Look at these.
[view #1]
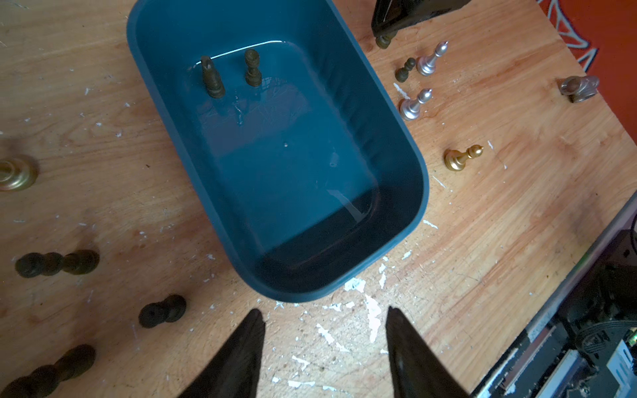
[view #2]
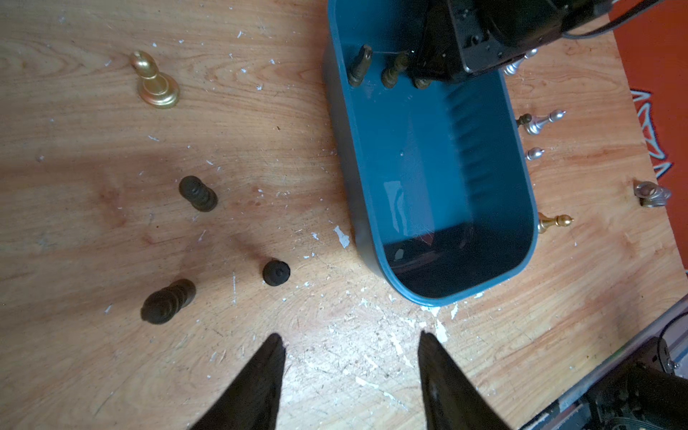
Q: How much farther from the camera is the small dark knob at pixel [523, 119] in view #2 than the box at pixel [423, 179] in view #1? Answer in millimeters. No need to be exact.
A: 115 mm
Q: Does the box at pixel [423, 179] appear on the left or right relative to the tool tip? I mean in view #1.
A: right
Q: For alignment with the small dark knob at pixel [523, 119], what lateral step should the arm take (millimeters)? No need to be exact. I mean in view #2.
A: right 216 mm
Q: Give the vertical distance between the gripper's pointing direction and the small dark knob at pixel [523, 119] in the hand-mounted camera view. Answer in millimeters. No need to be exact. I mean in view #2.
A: up 47 mm
